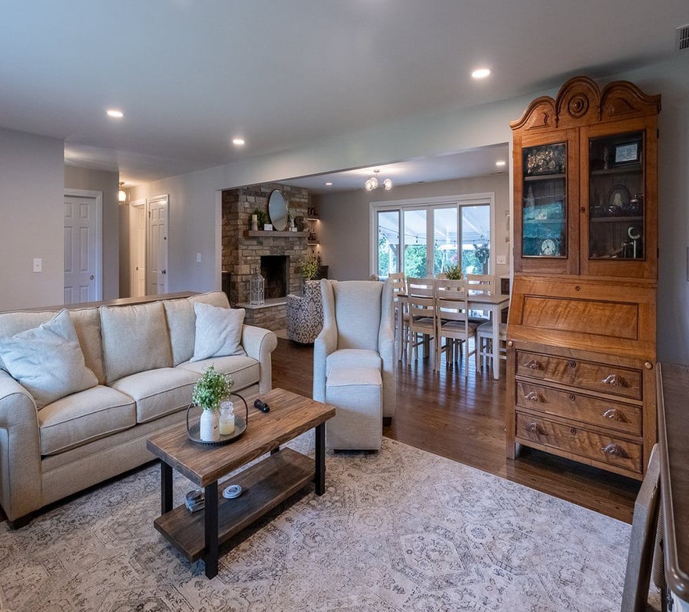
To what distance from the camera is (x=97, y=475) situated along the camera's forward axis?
2.31 metres

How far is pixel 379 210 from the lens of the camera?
8046 millimetres

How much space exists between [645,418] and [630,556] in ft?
4.49

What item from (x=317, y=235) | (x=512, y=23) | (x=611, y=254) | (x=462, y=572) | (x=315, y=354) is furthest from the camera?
(x=317, y=235)

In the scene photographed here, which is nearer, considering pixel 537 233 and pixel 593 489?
pixel 593 489

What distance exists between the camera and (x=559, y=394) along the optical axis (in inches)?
96.3

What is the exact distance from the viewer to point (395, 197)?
7.73 meters

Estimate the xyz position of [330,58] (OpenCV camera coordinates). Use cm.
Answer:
(-8, -149, 244)

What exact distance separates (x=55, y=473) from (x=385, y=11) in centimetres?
284

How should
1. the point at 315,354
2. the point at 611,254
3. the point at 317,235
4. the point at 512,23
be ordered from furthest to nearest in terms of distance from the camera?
the point at 317,235 > the point at 315,354 > the point at 611,254 > the point at 512,23

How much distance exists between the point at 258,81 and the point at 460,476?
113 inches

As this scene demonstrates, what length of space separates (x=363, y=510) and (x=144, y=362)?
6.10 ft

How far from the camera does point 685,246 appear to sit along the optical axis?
8.22ft

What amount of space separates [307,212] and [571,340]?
611 cm

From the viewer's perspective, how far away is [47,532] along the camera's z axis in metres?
2.01

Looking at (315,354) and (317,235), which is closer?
(315,354)

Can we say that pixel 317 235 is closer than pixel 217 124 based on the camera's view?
No

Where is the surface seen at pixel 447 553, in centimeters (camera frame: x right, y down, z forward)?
(46, 110, 184)

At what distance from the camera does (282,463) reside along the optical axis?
236cm

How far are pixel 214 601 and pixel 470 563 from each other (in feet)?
3.48

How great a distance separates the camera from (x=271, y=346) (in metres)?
3.36

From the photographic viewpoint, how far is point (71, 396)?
2.40 m

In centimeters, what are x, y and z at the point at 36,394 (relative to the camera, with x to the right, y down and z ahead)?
(-169, 49, 228)
